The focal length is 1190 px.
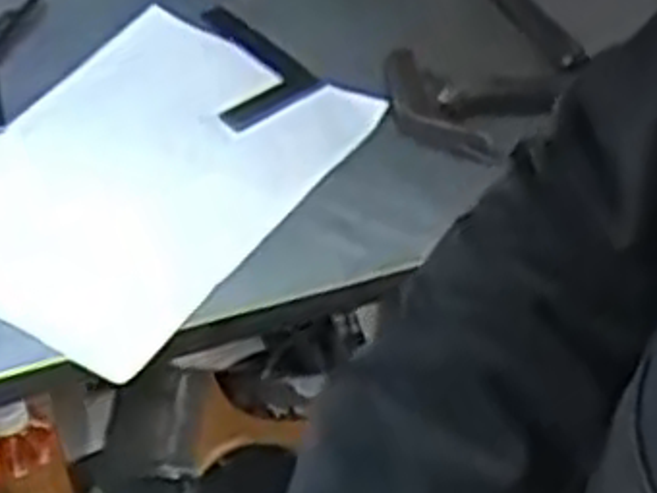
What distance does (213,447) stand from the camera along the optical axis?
100.5 cm

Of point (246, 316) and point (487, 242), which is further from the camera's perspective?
point (246, 316)

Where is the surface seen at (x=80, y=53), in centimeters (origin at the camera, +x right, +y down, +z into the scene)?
(-18.5, -14.3, 88.7)

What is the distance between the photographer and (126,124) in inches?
33.34

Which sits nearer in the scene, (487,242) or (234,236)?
(487,242)

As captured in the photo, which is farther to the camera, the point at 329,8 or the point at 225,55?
the point at 329,8

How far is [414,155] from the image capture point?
0.826m

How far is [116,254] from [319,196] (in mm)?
146

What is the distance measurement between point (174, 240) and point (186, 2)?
213 mm

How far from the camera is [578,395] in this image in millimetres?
425

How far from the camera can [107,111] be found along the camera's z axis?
2.795 feet

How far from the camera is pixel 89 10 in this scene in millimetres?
914

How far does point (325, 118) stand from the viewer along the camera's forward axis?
84.3 cm

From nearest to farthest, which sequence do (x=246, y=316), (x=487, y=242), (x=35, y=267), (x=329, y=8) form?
(x=487, y=242) < (x=246, y=316) < (x=35, y=267) < (x=329, y=8)

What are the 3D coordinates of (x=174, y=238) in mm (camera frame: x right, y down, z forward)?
(-106, -5, 815)

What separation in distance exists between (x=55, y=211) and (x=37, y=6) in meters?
0.195

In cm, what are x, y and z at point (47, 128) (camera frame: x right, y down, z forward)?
(-19.7, -8.3, 83.4)

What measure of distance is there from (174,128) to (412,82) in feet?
0.562

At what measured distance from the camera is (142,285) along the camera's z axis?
0.818 meters

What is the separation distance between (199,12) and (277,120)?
132 mm

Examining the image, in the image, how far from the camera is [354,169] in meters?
0.815

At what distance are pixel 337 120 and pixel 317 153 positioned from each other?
2.7 cm

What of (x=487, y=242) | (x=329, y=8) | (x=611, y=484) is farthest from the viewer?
(x=329, y=8)
